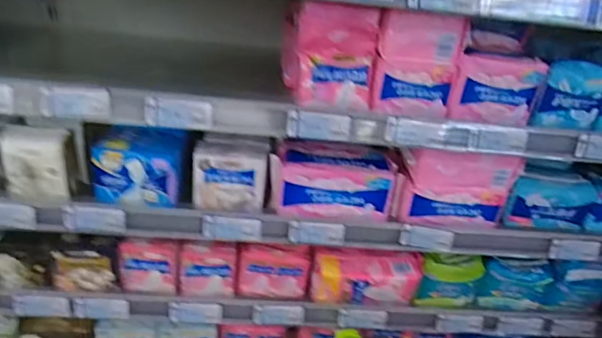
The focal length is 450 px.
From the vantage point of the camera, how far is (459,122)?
0.692 m

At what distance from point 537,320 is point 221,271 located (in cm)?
64.8

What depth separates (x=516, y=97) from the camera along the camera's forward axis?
67.9 cm

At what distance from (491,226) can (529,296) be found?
217 mm

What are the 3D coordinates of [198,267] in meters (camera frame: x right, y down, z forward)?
(-0.189, 0.180, 0.832)

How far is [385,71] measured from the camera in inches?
26.27

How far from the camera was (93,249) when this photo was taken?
2.642ft

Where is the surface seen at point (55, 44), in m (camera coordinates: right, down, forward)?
(-0.559, -0.283, 1.034)

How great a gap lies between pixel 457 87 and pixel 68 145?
613mm

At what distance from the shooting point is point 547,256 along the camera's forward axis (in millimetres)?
830

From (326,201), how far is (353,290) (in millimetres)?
196

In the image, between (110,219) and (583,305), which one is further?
(583,305)

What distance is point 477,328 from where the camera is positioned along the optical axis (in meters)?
0.918

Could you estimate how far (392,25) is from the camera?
651 millimetres

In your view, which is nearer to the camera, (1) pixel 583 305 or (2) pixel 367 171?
(2) pixel 367 171

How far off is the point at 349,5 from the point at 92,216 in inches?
20.25

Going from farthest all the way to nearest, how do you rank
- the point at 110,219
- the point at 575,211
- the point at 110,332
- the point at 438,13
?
the point at 110,332
the point at 575,211
the point at 110,219
the point at 438,13

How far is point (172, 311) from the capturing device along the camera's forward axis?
0.856 meters

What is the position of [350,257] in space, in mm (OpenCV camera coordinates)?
(94, 168, 857)

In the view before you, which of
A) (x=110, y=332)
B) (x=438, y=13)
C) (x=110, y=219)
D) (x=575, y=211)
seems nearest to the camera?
(x=438, y=13)

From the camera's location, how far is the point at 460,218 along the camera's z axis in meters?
0.790

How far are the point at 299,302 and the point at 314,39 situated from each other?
0.497m

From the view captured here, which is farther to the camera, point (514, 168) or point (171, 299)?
point (171, 299)
